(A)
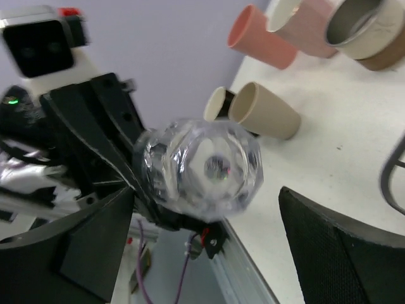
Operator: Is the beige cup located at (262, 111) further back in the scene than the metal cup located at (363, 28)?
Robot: Yes.
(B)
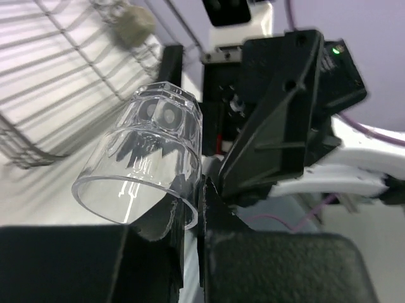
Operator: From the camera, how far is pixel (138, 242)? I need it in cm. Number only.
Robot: 3.8
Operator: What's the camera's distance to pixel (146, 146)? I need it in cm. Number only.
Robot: 11.2
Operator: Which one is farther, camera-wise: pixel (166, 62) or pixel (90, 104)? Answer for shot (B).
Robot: pixel (90, 104)
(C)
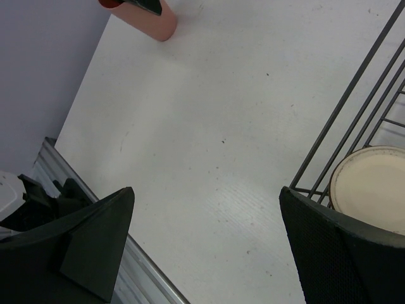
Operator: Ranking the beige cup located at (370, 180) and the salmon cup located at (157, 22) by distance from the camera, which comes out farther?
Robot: salmon cup
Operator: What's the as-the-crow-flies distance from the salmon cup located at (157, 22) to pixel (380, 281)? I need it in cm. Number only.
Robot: 47.1
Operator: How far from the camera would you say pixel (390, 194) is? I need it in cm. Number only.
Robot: 16.0
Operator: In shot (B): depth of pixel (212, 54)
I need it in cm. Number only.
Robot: 22.0
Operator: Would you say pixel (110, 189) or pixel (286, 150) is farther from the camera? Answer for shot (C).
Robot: pixel (110, 189)
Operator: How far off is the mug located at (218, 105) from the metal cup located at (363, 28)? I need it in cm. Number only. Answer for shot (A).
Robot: 26.9
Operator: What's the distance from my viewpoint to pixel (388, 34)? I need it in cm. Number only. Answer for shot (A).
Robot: 26.9
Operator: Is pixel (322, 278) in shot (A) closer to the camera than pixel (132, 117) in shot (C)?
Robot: Yes.
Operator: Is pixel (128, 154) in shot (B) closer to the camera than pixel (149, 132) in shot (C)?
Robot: Yes.
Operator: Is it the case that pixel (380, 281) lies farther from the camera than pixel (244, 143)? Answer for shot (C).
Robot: No.
